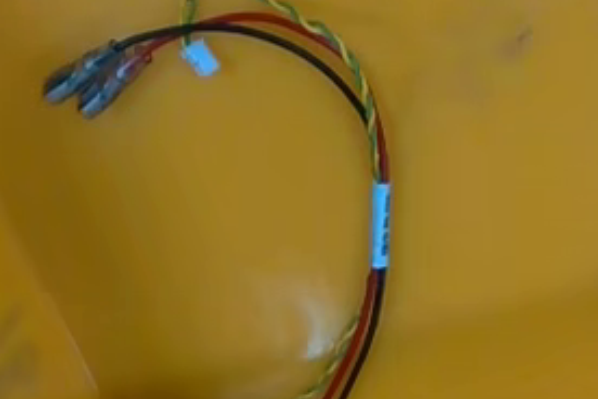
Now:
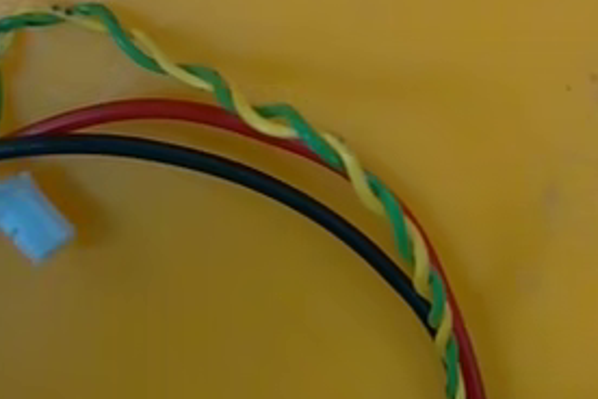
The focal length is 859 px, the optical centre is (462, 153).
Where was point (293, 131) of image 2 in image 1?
[321, 32]
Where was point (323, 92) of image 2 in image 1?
[332, 18]
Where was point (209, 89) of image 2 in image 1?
[287, 12]
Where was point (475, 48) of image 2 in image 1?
[395, 7]
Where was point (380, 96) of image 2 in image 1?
[355, 22]
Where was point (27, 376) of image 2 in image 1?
[185, 130]
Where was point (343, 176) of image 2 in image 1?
[338, 54]
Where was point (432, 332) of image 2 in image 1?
[367, 125]
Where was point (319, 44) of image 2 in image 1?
out of view
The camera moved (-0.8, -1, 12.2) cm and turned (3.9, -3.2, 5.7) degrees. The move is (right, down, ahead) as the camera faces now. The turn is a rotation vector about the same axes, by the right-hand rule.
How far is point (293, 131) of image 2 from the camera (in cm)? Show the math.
Match in image 1: (321, 32)
Lens distortion: small
With the camera's turn undone = (321, 32) rotated by (-3.9, 3.2, -5.7) degrees = (362, 104)
Shift in x = 362 - 293 = 69 px
Pixels from centre = 362 - 462 = -100 px
Depth = (focal length * move right - pixels from centre * move ahead) / shift = (859 * (-0.8) - (-100) * 12.2) / 69 = (-687.2 - (-1220)) / 69 = 532.8 / 69 = 7.7 cm
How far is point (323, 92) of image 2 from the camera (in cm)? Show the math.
Match in image 1: (332, 18)
Lens distortion: small
With the camera's turn undone = (332, 18) rotated by (-3.9, 3.2, -5.7) degrees = (372, 89)
Shift in x = 372 - 323 = 49 px
Pixels from centre = 372 - 462 = -90 px
Depth = (focal length * move right - pixels from centre * move ahead) / shift = (859 * (-0.8) - (-90) * 12.2) / 49 = (-687.2 - (-1098)) / 49 = 410.8 / 49 = 8.4 cm
